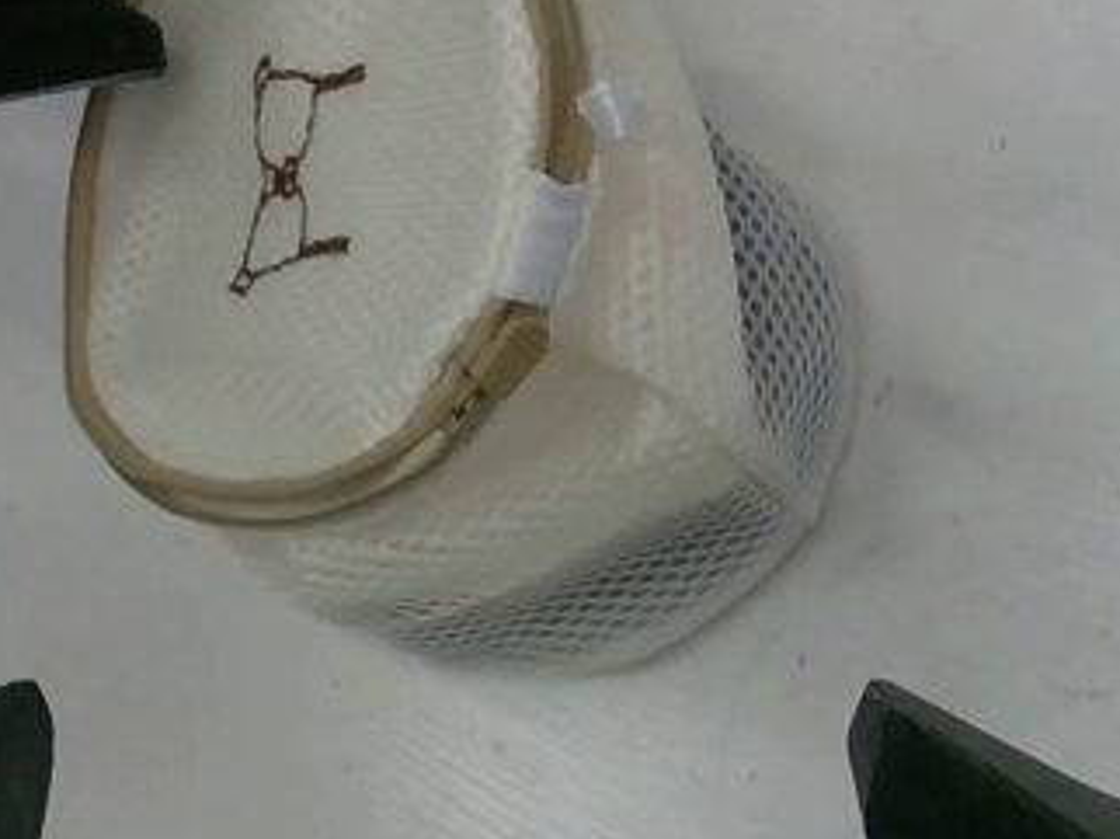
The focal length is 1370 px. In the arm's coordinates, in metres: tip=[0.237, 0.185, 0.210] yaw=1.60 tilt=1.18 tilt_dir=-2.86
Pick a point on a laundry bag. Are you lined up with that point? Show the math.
Laundry bag: at (443, 318)
Going straight down, the gripper lands at: (901, 750)
Error right in the picture ≈ -0.052 m
Error up in the picture ≈ 0.078 m
Picture right, in the arm's axes = (cos(yaw), sin(yaw)) = (cos(1.60), sin(1.60)) = (-0.029, 1.000)
Picture up, in the arm's axes = (-sin(yaw), cos(yaw)) = (-1.000, -0.029)
Move = error right · picture right + error up · picture up = -0.052 · (-0.029, 1.000) + 0.078 · (-1.000, -0.029) = (-0.076, -0.054) m
Target = tip + move = (0.237, 0.185) + (-0.076, -0.054) = (0.161, 0.131) m
Length of the move = √((-0.076)² + (-0.054)²) = 0.093 m
Lined up (within 0.02 m)? 0.093 ≥ 0.02, so no
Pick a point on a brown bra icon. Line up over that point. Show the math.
Brown bra icon: at (290, 99)
Going straight down, the gripper lands at: (901, 750)
Error right in the picture ≈ -0.097 m
Error up in the picture ≈ 0.141 m
Picture right, in the arm's axes = (cos(yaw), sin(yaw)) = (cos(1.60), sin(1.60)) = (-0.029, 1.000)
Picture up, in the arm's axes = (-sin(yaw), cos(yaw)) = (-1.000, -0.029)
Move = error right · picture right + error up · picture up = -0.097 · (-0.029, 1.000) + 0.141 · (-1.000, -0.029) = (-0.138, -0.101) m
Target = tip + move = (0.237, 0.185) + (-0.138, -0.101) = (0.099, 0.084) m
Length of the move = √((-0.138)² + (-0.101)²) = 0.171 m
Lined up to begin with (within 0.02 m)? 0.171 ≥ 0.02, so no
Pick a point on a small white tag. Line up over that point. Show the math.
Small white tag: at (551, 221)
Going straight down, the gripper lands at: (901, 750)
Error right in the picture ≈ -0.029 m
Error up in the picture ≈ 0.093 m
Picture right, in the arm's axes = (cos(yaw), sin(yaw)) = (cos(1.60), sin(1.60)) = (-0.029, 1.000)
Picture up, in the arm's axes = (-sin(yaw), cos(yaw)) = (-1.000, -0.029)
Move = error right · picture right + error up · picture up = -0.029 · (-0.029, 1.000) + 0.093 · (-1.000, -0.029) = (-0.092, -0.032) m
Target = tip + move = (0.237, 0.185) + (-0.092, -0.032) = (0.145, 0.153) m
Length of the move = √((-0.092)² + (-0.032)²) = 0.097 m
Lined up to begin with (within 0.02 m)? 0.097 ≥ 0.02, so no
